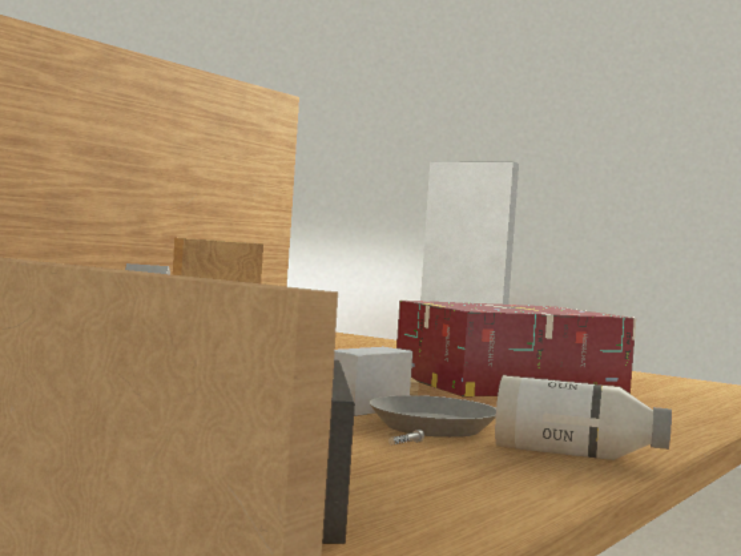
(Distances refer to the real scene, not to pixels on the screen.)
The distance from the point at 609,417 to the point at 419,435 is 14 centimetres.
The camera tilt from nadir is 88 degrees.
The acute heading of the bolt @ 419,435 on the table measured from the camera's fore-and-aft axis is 40 degrees.
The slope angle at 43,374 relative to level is 90 degrees.
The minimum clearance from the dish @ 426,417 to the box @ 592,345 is 13 centimetres.
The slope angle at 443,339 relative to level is 90 degrees.
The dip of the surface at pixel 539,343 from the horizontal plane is 90 degrees.
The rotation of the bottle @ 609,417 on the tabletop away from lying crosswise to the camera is 16 degrees.
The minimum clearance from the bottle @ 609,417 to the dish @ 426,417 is 1 centimetre.
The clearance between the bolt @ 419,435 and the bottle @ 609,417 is 5 centimetres.
